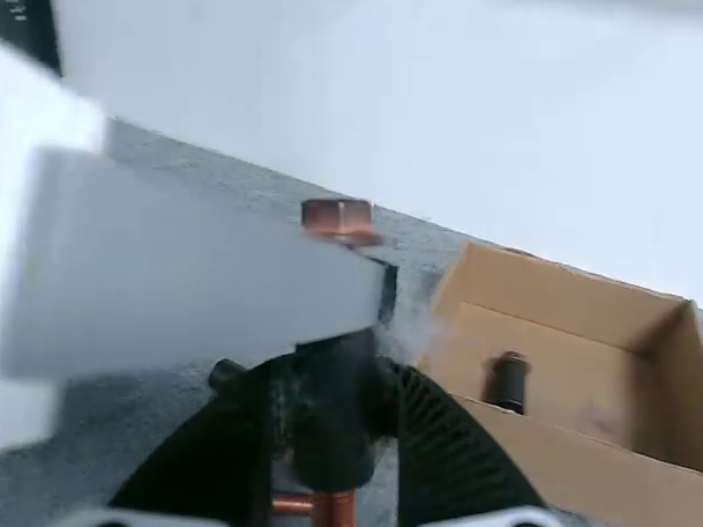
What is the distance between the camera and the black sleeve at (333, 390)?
Around 4.1in.
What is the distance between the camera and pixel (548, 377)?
Around 13.1in.
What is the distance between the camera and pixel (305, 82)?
Around 19.9in.
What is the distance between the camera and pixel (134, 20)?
Around 22.6in.
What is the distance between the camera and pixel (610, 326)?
Around 13.8in.
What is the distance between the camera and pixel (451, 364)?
Around 13.2in.
